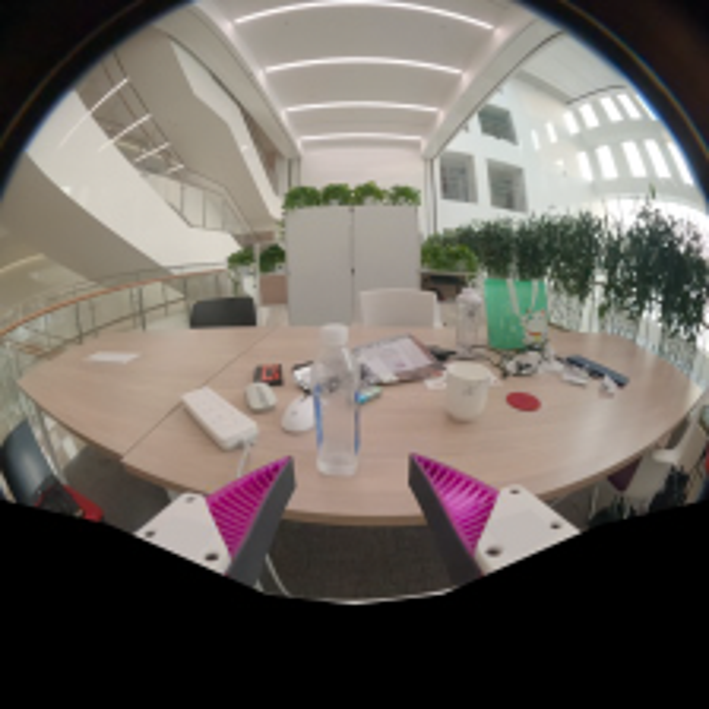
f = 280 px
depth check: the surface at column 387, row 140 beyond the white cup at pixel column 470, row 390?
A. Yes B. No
A. Yes

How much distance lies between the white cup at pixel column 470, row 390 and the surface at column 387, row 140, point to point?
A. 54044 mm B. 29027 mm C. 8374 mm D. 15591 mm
C. 8374 mm

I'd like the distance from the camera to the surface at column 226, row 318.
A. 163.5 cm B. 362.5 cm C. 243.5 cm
A. 163.5 cm

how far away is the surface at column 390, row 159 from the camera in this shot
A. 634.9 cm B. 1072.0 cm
A. 634.9 cm

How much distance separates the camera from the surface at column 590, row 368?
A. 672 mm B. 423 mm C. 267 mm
A. 672 mm

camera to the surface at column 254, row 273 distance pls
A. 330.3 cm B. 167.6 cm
A. 330.3 cm

